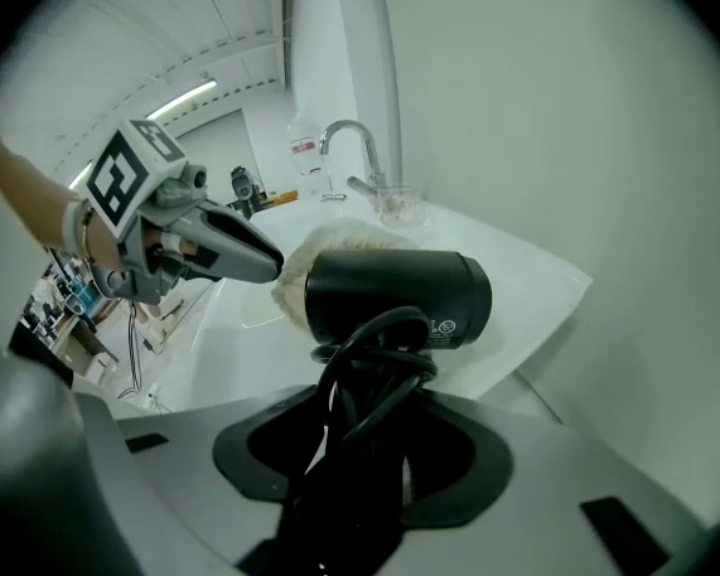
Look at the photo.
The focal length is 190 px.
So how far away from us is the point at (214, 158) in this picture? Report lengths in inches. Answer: 130.8 inches
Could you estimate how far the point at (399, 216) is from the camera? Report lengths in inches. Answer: 15.8 inches
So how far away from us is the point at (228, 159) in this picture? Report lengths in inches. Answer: 135.7 inches
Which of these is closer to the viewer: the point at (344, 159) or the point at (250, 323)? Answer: The point at (250, 323)
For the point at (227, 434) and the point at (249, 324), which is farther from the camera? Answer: The point at (249, 324)
